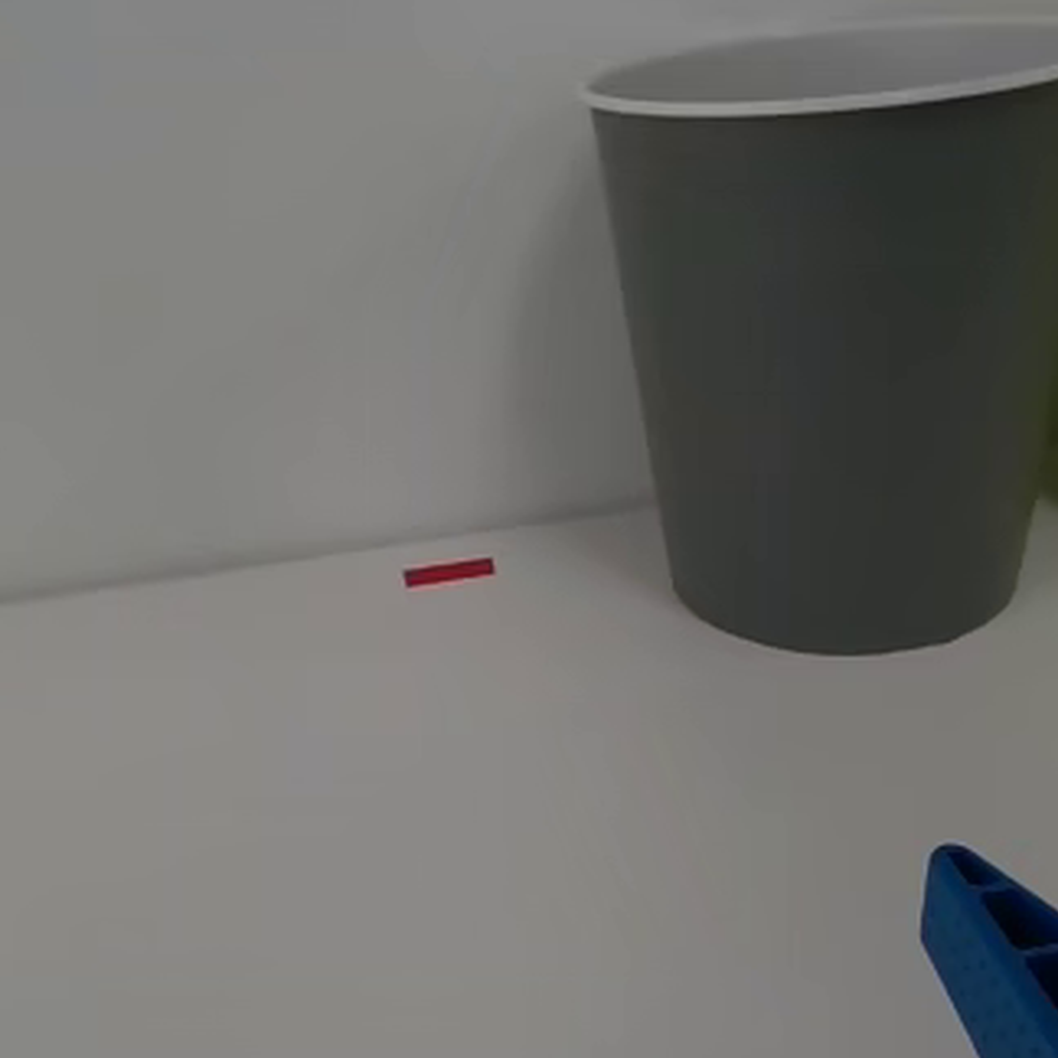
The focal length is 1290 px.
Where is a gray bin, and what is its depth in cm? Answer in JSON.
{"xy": [840, 360], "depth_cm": 46.8}
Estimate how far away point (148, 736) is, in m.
0.548
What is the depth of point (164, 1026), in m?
0.394
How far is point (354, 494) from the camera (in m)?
0.671
